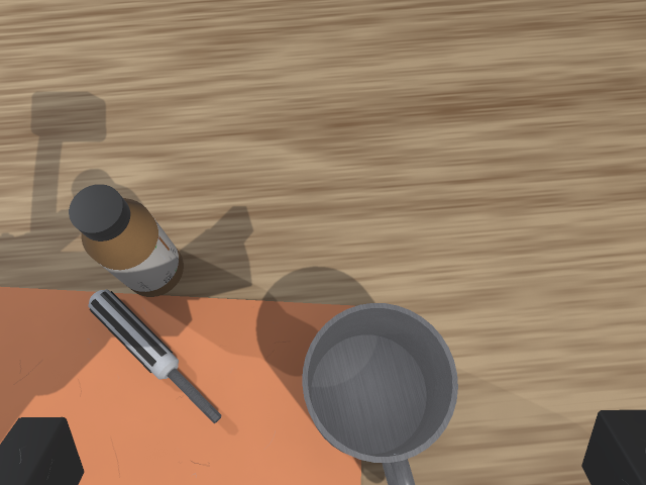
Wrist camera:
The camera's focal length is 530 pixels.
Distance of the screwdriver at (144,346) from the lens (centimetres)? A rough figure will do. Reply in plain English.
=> The screwdriver at (144,346) sits about 36 centimetres away.
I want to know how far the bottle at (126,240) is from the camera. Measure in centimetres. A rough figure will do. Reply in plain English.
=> Around 31 centimetres.
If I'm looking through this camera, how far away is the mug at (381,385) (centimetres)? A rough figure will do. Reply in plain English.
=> That's 37 centimetres.
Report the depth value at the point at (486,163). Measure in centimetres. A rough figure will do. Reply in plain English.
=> Close to 43 centimetres.
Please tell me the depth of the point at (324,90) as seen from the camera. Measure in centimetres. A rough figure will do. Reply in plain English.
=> 46 centimetres from the camera.
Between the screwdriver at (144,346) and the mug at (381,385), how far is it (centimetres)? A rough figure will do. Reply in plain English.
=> Straight line: 16 centimetres.
